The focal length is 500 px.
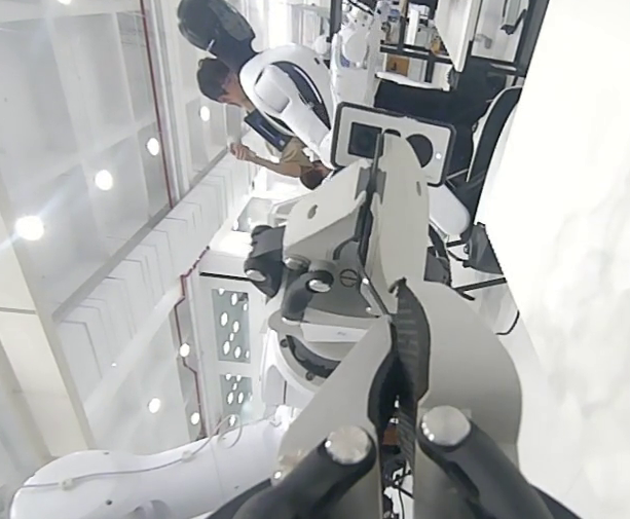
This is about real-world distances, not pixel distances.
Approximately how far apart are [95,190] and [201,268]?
135.2 centimetres

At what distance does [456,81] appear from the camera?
2.307 metres

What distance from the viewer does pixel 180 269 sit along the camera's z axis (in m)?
5.597

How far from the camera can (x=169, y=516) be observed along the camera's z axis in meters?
0.543

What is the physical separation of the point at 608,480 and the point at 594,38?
314mm

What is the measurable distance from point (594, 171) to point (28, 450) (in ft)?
16.652

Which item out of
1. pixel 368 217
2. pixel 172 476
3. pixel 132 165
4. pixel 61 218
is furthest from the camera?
pixel 132 165

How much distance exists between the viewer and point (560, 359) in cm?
30.8

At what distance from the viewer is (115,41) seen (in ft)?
16.121

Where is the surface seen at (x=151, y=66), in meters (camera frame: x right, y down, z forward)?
(-1.533, -1.883, 5.352)

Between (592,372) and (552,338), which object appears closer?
(592,372)

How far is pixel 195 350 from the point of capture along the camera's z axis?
18.718 ft

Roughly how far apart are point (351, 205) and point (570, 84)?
32.4cm

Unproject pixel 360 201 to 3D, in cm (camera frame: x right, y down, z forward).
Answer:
(1.6, -1.6, 14.0)

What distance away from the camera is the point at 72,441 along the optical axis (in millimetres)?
4410

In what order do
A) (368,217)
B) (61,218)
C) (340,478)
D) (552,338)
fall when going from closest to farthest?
(340,478)
(368,217)
(552,338)
(61,218)

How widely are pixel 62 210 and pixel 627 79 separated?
4863 millimetres

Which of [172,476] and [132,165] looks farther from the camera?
[132,165]

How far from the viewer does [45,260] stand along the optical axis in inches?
175.66

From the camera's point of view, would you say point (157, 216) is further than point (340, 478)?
Yes

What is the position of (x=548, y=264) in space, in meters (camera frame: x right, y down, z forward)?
(0.196, 0.004, 0.358)

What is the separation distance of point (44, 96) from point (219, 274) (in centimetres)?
220.8

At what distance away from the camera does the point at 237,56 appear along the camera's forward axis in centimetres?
175.7
